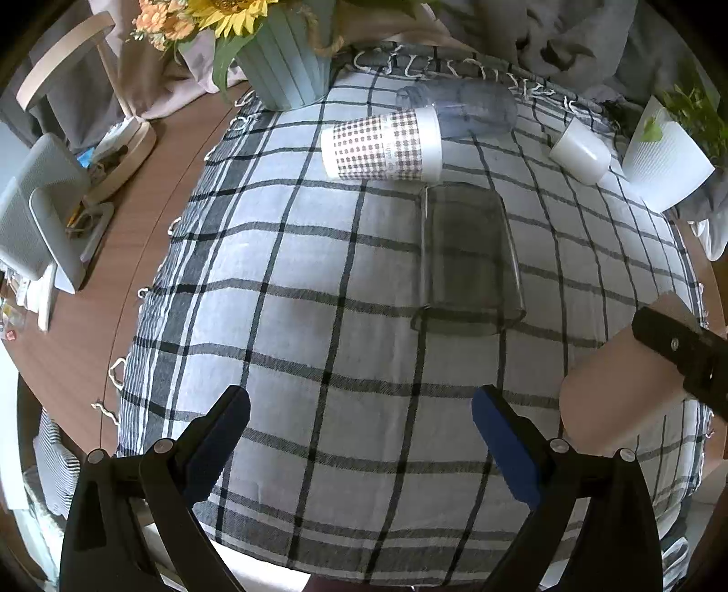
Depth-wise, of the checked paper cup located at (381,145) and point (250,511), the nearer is point (250,511).
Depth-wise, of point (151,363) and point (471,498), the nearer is point (471,498).
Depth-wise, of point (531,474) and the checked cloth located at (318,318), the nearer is point (531,474).
